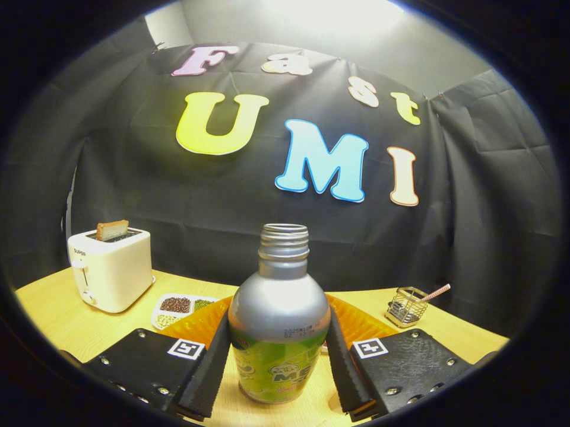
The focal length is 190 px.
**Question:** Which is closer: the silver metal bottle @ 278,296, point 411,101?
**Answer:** The silver metal bottle @ 278,296

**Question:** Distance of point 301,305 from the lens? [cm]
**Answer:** Around 9.3 centimeters

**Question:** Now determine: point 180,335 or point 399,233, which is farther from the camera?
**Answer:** Point 399,233

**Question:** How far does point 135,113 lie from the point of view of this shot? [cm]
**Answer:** Around 47.2 centimeters

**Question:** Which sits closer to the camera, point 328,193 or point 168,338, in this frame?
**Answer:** Point 168,338

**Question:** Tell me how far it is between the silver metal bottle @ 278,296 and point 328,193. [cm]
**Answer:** Around 56.4 centimeters

